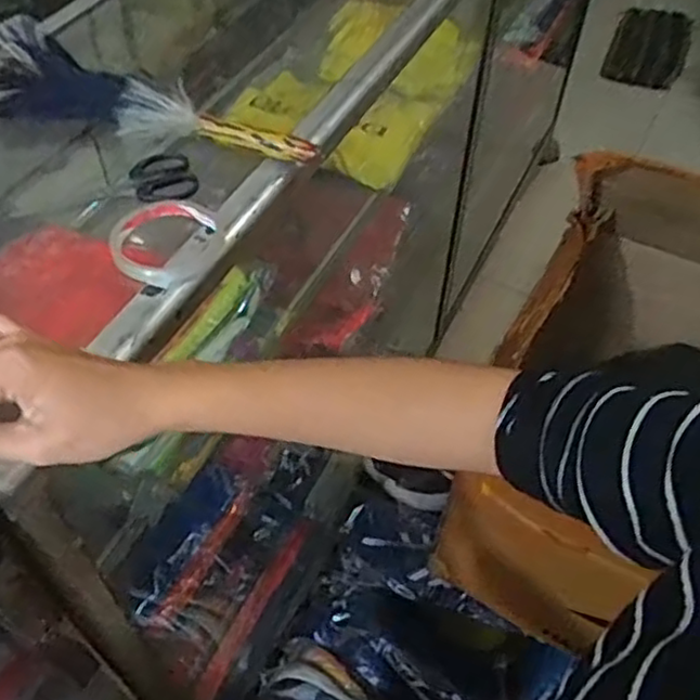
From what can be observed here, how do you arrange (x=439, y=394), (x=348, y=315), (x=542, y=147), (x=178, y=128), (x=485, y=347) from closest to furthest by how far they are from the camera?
(x=439, y=394)
(x=178, y=128)
(x=348, y=315)
(x=485, y=347)
(x=542, y=147)

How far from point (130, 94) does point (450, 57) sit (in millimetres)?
636

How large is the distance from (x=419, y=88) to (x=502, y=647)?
2.992 feet

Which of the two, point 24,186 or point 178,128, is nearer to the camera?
point 178,128

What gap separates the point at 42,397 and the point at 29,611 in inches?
8.11

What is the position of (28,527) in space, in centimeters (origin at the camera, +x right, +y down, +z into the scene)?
(-21.3, 11.7, 49.1)

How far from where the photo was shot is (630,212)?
39.10 inches

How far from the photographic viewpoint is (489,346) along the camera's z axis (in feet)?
6.89

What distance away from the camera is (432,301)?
1.69 metres

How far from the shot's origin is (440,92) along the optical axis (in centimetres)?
113.1

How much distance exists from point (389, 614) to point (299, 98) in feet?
2.75

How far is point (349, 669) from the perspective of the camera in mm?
1188

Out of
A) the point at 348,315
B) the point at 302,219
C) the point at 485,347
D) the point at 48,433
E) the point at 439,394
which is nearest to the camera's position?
the point at 48,433

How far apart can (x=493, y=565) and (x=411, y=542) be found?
1.364ft

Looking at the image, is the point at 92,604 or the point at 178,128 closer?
the point at 92,604

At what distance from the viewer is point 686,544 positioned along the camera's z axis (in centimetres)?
31.4

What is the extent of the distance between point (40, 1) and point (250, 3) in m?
1.07

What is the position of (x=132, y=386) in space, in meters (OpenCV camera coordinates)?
(-0.115, 0.019, 0.393)

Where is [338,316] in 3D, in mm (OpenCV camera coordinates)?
(-25, -72, 1613)

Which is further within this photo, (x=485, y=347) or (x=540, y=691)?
(x=485, y=347)

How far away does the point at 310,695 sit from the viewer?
1.13 meters

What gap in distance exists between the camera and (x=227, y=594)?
1229 millimetres

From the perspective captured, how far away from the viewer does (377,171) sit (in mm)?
1004
